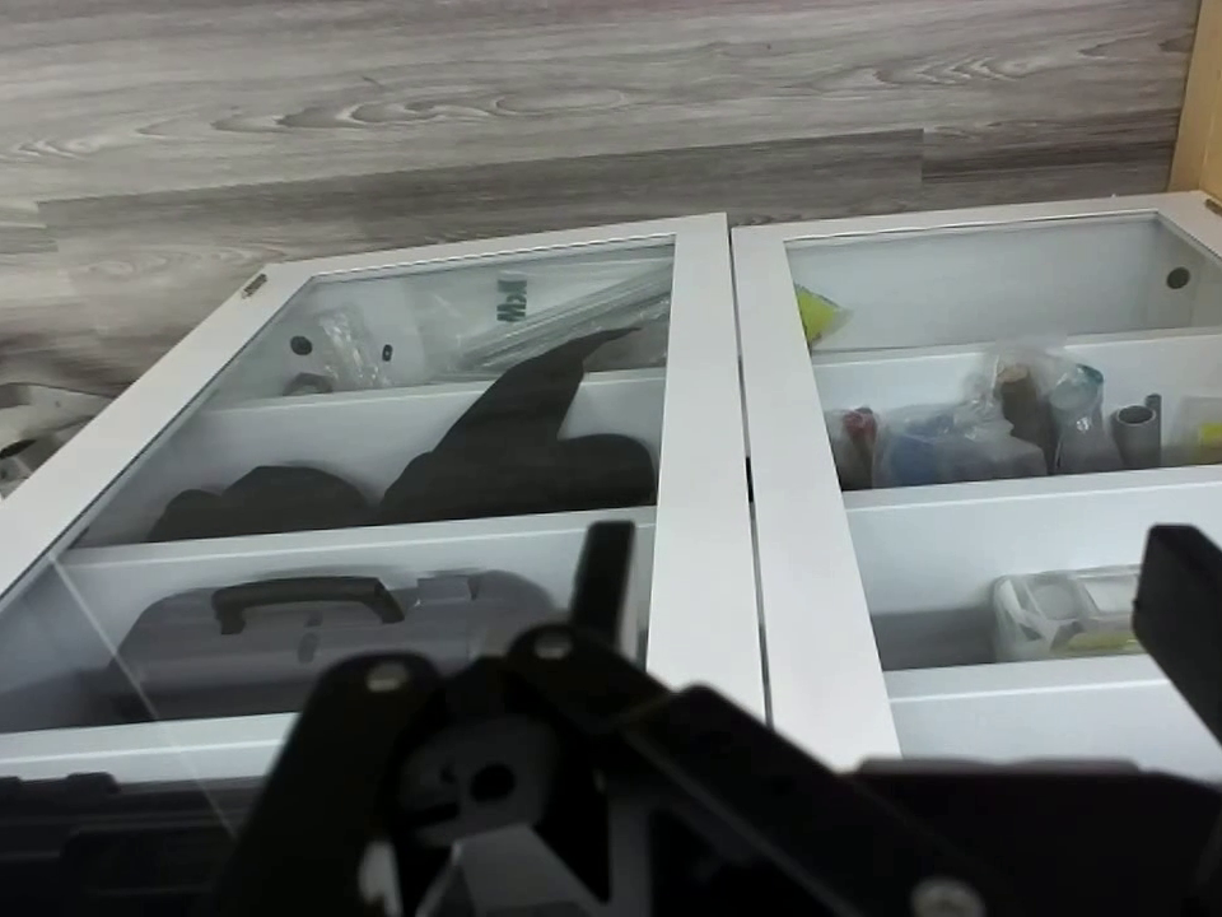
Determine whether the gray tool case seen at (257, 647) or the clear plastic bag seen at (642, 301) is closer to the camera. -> The gray tool case
